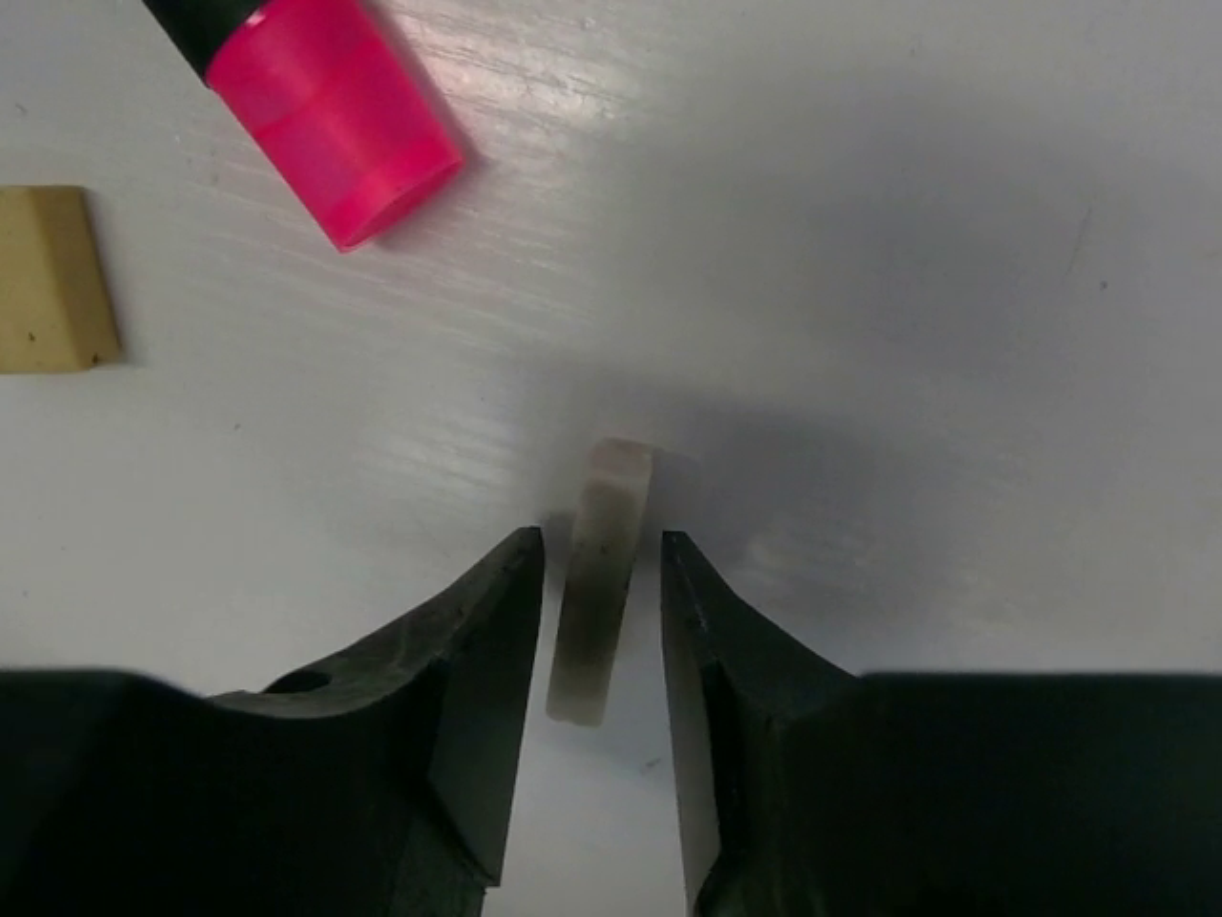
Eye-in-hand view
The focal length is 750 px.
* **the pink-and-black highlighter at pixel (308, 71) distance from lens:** 11.0cm
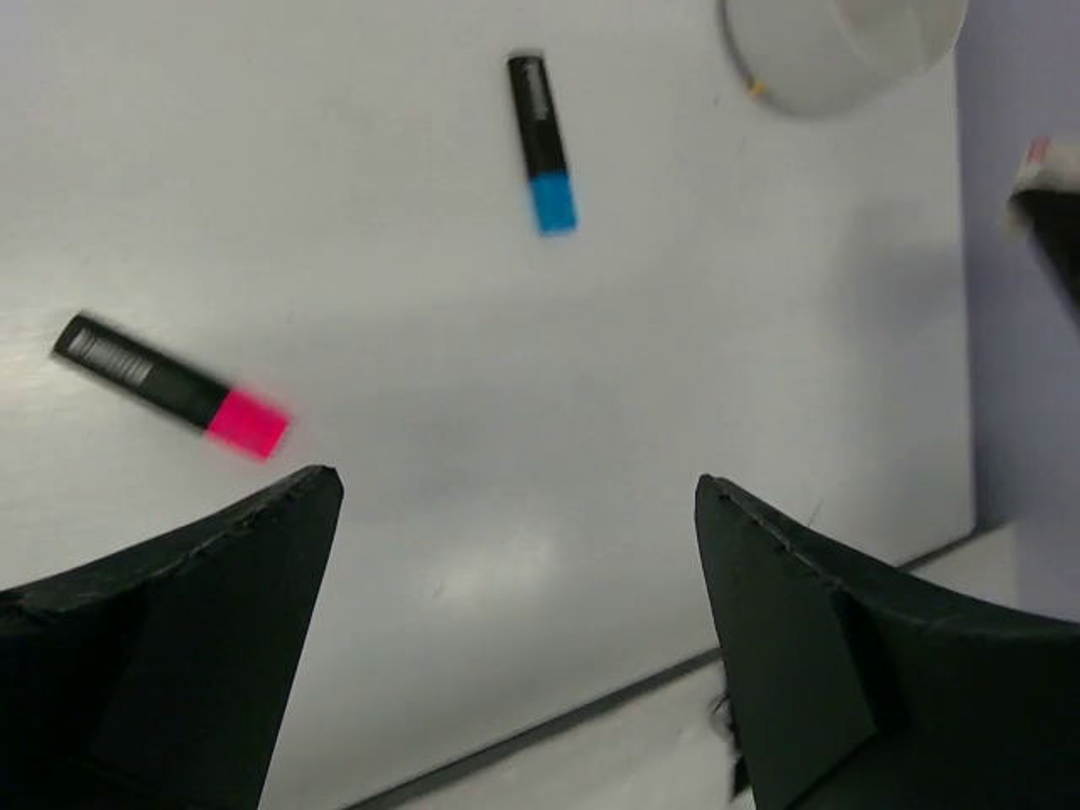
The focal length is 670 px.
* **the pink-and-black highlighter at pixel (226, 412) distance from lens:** 32.2cm
